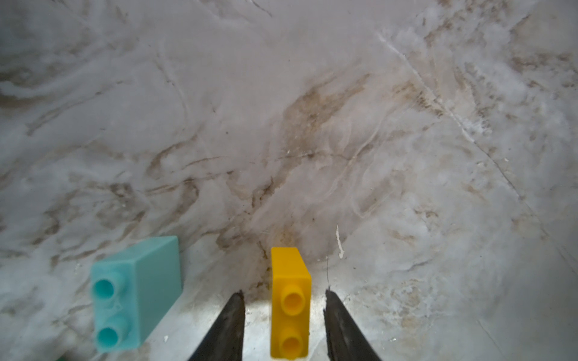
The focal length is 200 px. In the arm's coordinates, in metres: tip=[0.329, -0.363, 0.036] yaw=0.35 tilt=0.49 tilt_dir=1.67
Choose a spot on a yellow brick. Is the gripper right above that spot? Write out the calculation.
Yellow brick: at (289, 282)
Where the gripper would land: (285, 302)
Gap right in the picture ≈ 0.000 m
Gap up in the picture ≈ 0.016 m
Picture right, in the arm's axes = (cos(yaw), sin(yaw)) = (cos(0.35), sin(0.35)) = (0.939, 0.343)
Picture up, in the arm's axes = (-sin(yaw), cos(yaw)) = (-0.343, 0.939)
Move = gap right × picture right + gap up × picture up = 0.000 × (0.939, 0.343) + 0.016 × (-0.343, 0.939) = (-0.005, 0.015) m
Goal = tip + move = (0.329, -0.363) + (-0.005, 0.015) = (0.324, -0.348) m
Distance to move = √((-0.005)² + 0.015²) = 0.016 m
Lined up (within 0.02 m)? 0.016 < 0.02, so yes
